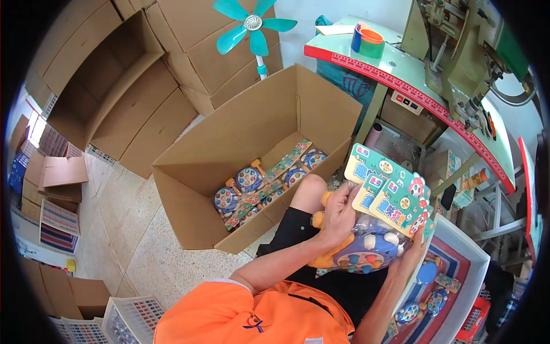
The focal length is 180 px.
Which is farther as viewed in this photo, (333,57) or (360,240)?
(333,57)

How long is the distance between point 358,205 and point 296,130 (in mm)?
950

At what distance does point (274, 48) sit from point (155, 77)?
3.142 feet

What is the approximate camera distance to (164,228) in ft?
3.398

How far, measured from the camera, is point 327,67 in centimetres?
75.2

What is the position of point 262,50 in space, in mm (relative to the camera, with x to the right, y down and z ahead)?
(-85, -617, 727)

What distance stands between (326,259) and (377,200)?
0.185 metres

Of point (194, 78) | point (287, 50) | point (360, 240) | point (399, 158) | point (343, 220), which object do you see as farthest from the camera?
point (287, 50)

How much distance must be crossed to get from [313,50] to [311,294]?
71.4cm

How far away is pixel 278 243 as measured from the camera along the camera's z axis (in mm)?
518

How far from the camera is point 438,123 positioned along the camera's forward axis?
0.745 meters

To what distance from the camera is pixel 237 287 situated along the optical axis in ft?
0.876

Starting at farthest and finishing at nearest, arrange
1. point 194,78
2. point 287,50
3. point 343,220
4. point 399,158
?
1. point 287,50
2. point 399,158
3. point 194,78
4. point 343,220

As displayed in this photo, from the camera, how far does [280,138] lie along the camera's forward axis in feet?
3.635

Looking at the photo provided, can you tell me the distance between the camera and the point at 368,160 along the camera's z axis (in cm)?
28.1

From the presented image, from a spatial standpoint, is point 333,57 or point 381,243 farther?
point 333,57

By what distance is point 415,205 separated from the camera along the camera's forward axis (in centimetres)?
27.2

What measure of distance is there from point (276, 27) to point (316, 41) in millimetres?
347

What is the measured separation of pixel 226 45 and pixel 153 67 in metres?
0.562

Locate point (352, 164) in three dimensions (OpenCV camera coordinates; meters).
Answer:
(0.123, -0.016, 0.281)

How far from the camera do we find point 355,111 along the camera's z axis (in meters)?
0.586

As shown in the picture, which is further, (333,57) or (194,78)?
(194,78)

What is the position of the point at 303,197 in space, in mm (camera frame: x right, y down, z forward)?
(68, 68, 504)
